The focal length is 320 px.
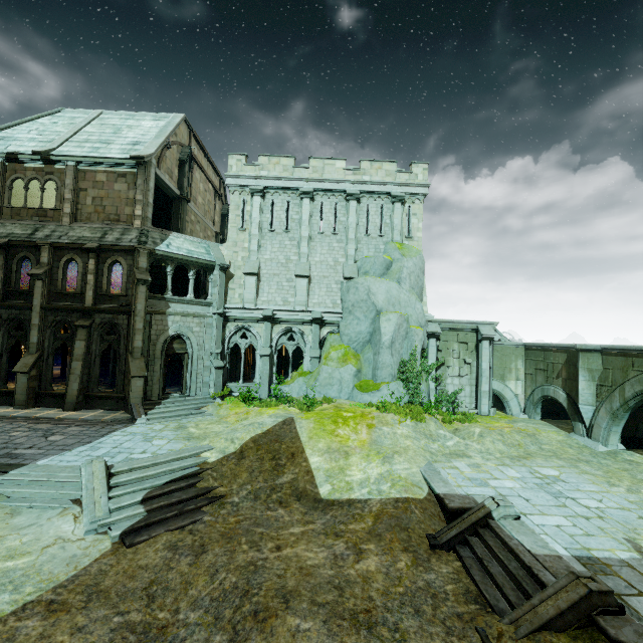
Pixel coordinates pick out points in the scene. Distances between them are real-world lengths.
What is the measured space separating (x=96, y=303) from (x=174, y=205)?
372 inches

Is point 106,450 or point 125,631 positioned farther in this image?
point 106,450

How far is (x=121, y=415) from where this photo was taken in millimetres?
16500

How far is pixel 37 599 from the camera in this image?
260 inches

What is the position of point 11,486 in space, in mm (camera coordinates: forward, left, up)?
(9844, 9490, -5060)

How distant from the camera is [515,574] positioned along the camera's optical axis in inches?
278

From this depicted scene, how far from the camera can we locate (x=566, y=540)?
801 cm

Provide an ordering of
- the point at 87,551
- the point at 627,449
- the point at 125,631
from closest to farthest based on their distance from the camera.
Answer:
the point at 125,631 → the point at 87,551 → the point at 627,449

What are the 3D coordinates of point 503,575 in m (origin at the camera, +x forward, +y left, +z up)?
(7.33, -4.16, -5.79)

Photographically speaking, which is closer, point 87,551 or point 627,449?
point 87,551

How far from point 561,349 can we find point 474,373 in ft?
16.2

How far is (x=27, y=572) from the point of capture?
7.24 metres

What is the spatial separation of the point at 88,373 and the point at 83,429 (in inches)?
151

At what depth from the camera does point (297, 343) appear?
21.7 meters

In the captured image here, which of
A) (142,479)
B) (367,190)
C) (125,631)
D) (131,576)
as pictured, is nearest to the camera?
(125,631)

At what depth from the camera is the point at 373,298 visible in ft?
64.7

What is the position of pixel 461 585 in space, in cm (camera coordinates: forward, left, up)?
(752, -328, -617)

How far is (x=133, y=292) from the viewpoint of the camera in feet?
58.4

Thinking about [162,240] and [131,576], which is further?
[162,240]

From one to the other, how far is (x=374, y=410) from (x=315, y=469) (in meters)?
5.41

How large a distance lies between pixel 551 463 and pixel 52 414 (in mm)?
23142

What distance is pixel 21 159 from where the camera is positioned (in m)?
19.3

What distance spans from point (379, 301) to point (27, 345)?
19.9 m
